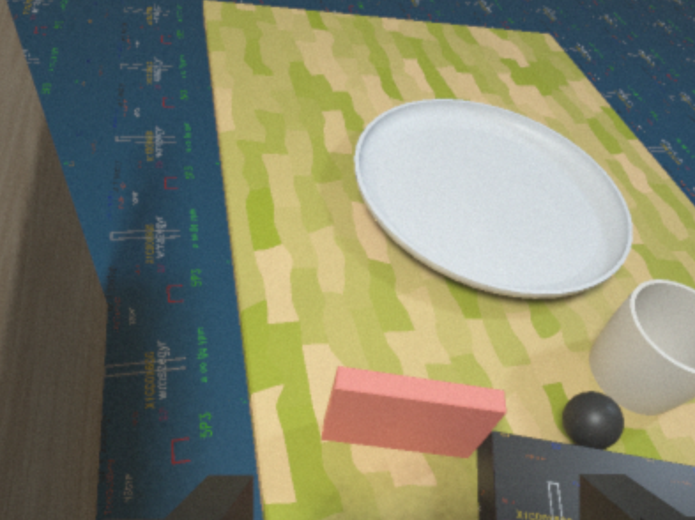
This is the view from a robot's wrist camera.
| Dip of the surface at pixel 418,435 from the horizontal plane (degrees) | 90 |
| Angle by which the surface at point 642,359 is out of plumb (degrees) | 1 |
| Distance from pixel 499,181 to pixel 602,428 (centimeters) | 28.3 |
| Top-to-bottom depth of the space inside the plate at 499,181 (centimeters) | 1.9 |
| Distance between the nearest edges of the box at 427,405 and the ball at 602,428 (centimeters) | 6.6 |
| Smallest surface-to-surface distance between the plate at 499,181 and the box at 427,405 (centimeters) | 12.1 |
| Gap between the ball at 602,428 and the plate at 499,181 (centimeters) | 8.7 |
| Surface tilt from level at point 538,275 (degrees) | 0 |
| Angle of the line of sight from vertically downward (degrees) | 43 |
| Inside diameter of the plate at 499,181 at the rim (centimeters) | 26.5 |
